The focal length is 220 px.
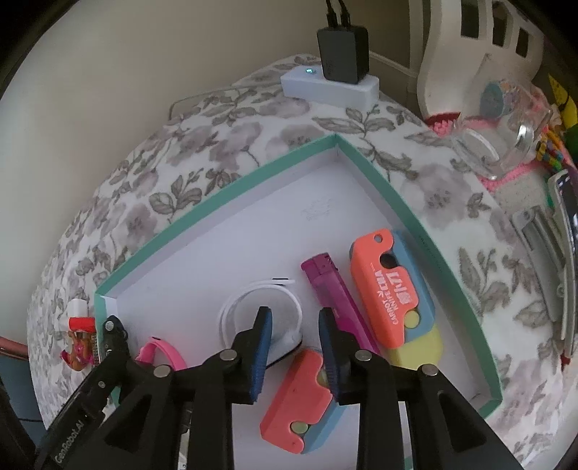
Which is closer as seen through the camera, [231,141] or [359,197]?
[359,197]

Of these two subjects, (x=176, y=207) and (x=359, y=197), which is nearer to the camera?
(x=359, y=197)

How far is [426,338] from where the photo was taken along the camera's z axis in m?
0.108

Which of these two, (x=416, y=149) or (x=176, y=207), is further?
(x=176, y=207)

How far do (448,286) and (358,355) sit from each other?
3.19 inches

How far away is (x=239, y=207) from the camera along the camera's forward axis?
0.597 feet

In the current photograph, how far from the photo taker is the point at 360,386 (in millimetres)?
66

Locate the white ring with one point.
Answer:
(260, 304)

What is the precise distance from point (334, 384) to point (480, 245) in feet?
0.510

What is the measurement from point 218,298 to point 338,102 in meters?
0.238

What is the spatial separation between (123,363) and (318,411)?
0.142 metres

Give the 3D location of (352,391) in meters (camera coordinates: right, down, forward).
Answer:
(0.020, 0.047, 0.064)

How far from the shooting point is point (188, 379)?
67mm

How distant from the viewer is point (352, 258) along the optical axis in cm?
13.3

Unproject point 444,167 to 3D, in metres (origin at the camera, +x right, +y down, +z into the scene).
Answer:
(0.140, -0.080, 0.158)

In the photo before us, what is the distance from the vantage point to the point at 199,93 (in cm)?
30.4

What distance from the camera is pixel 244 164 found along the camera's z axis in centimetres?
20.8

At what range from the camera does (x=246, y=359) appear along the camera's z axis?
0.253 feet
